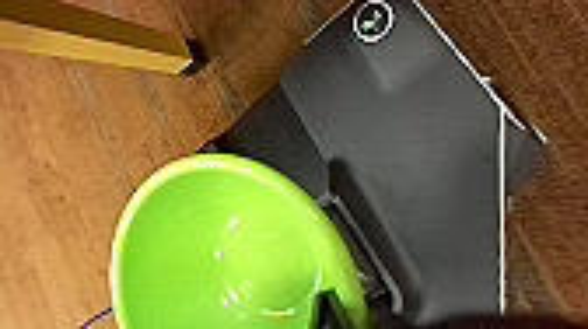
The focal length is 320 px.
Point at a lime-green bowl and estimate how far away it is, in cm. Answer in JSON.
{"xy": [232, 246], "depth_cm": 16.4}
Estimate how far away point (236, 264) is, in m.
0.165
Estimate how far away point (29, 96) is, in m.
1.510
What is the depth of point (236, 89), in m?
0.883
